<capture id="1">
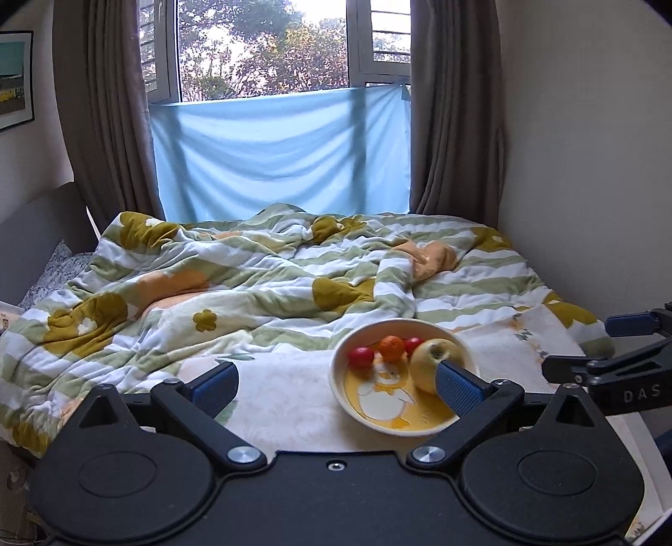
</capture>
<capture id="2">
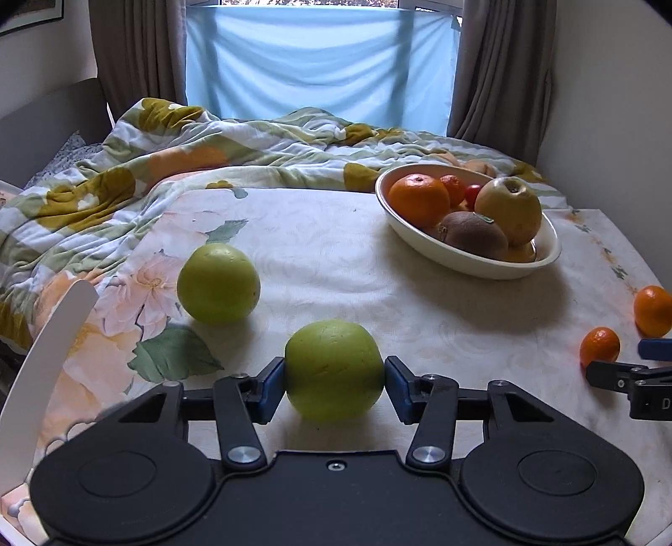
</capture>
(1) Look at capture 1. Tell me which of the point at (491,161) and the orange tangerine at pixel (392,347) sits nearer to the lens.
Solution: the orange tangerine at pixel (392,347)
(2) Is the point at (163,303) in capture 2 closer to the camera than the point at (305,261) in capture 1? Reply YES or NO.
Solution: YES
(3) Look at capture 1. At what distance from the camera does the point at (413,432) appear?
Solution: 29.9 cm
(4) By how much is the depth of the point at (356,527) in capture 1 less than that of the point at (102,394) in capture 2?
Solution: 11.1 cm
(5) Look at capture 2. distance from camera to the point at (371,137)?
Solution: 102.1 cm
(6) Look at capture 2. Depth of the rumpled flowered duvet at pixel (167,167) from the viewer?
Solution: 71.8 cm
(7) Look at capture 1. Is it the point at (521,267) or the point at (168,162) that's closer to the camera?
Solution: the point at (521,267)
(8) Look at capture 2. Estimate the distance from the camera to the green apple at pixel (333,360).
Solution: 12.6 cm
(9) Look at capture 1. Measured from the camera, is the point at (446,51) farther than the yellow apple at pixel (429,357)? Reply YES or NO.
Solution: YES
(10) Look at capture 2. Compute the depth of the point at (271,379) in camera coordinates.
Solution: 11.7 cm
